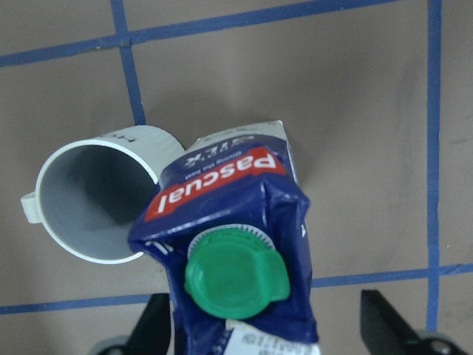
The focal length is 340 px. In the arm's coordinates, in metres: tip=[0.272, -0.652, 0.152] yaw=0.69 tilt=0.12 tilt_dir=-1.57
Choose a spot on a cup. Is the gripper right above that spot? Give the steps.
Cup: at (96, 184)
Going straight down, the gripper lands at: (264, 206)
Gap right in the picture ≈ -0.137 m
Gap up in the picture ≈ 0.029 m
Picture right, in the arm's axes = (cos(yaw), sin(yaw)) = (cos(0.69), sin(0.69)) = (0.771, 0.637)
Picture up, in the arm's axes = (-sin(yaw), cos(yaw)) = (-0.637, 0.771)
Move = gap right · picture right + gap up · picture up = -0.137 · (0.771, 0.637) + 0.029 · (-0.637, 0.771) = (-0.124, -0.065) m
Goal = tip + move = (0.272, -0.652) + (-0.124, -0.065) = (0.148, -0.717) m
Length of the move = √((-0.124)² + (-0.065)²) = 0.140 m
Lined up (within 0.02 m)? 0.140 ≥ 0.02, so no
